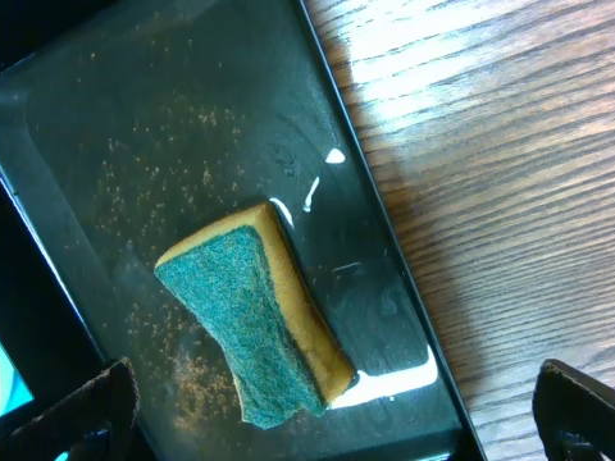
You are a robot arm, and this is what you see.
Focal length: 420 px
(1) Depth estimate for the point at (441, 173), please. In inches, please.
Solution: 6.9in
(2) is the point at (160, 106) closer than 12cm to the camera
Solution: no
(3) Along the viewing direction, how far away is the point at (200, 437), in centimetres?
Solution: 23.8cm
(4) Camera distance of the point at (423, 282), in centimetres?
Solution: 18.8cm
